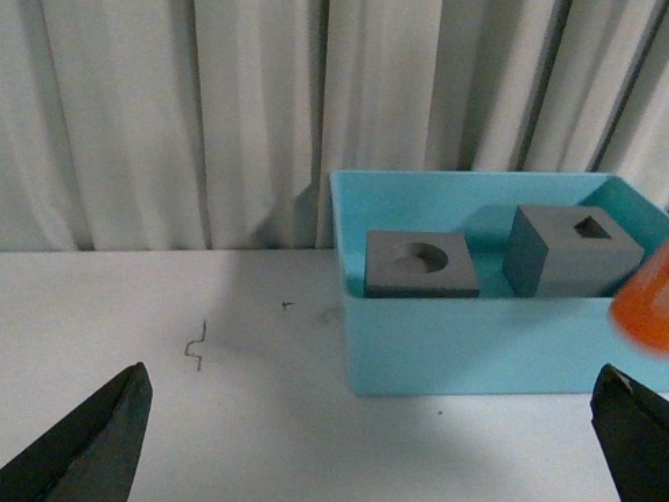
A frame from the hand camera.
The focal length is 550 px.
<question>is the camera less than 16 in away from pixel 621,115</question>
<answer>No</answer>
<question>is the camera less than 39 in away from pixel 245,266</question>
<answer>Yes</answer>
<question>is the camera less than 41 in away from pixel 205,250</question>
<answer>Yes</answer>
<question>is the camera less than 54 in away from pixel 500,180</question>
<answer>Yes</answer>
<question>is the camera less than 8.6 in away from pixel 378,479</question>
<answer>No</answer>
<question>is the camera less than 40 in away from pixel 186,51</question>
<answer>Yes</answer>
